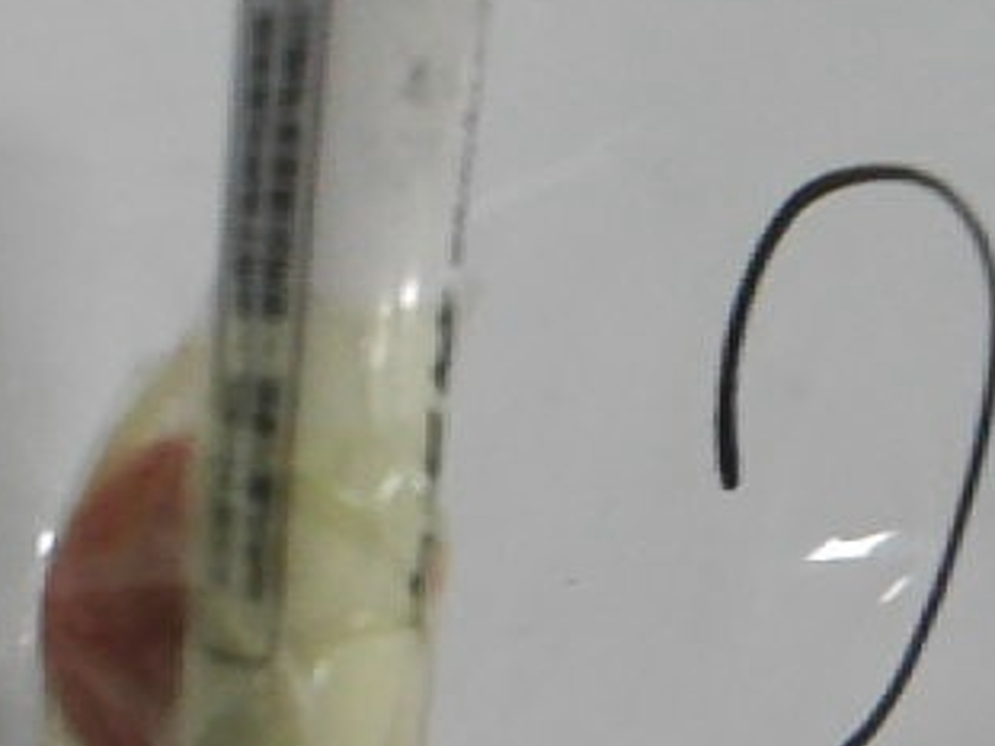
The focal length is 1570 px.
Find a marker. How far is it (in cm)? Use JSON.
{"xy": [359, 36], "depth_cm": 7.7}
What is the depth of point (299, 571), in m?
0.084
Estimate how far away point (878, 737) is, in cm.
19.7
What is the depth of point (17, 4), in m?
0.141
